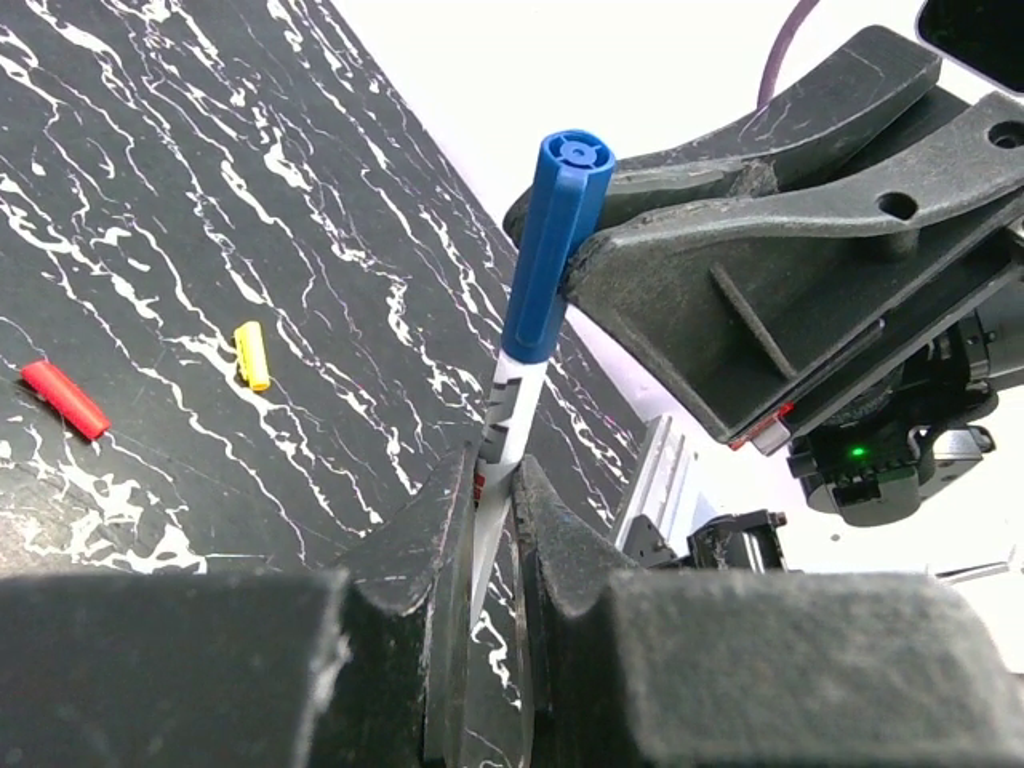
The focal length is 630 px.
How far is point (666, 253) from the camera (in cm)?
11.2
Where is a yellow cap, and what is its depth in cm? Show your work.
Pixel: (252, 356)
Endpoints: (245, 322), (256, 393)
Apparent size = √((256 − 245)² + (393 − 322)²) = 72 px
True size ≈ 4.4 cm
Depth = focal length × true size ÷ apparent size = 630 × 4.4 ÷ 72 = 38.5 cm
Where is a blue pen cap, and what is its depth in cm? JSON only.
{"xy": [552, 240], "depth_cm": 10.6}
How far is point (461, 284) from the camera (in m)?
0.58
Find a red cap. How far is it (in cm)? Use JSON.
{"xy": [64, 400], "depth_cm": 28.3}
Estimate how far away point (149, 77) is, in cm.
41.9
